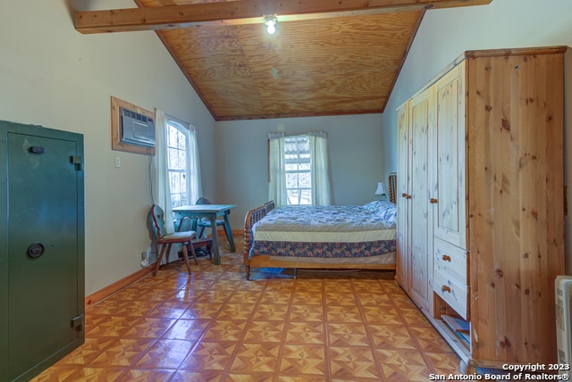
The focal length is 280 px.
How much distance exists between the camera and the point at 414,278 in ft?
8.27

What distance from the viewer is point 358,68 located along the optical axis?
4527 millimetres

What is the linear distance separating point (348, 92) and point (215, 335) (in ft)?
15.0

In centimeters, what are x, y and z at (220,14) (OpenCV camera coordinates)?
(-57, -153, 239)

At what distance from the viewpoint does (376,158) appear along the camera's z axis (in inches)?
227

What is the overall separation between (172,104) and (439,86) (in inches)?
145

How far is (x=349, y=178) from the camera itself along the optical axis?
5.85 m

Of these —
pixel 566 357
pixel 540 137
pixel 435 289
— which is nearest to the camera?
pixel 566 357

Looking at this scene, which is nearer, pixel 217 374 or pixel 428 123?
pixel 217 374

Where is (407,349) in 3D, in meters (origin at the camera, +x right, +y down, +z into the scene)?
(0.82, 1.07, 1.86)

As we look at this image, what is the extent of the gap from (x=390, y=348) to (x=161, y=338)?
1636mm

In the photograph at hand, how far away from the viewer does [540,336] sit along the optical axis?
1.54 metres

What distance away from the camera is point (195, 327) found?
2.20 metres

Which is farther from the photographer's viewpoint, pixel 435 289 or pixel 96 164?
pixel 96 164

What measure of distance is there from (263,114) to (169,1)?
2.67m

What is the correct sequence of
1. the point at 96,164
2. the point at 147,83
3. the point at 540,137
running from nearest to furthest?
the point at 540,137 < the point at 96,164 < the point at 147,83

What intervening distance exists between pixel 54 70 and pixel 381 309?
11.4ft

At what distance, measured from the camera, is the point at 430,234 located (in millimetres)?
2148

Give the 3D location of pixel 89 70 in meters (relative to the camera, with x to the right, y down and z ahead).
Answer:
(-1.91, -1.18, 2.69)

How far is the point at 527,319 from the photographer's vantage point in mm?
1548

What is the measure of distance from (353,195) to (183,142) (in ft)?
11.5

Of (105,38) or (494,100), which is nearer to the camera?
(494,100)

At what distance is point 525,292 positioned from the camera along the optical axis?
1553mm
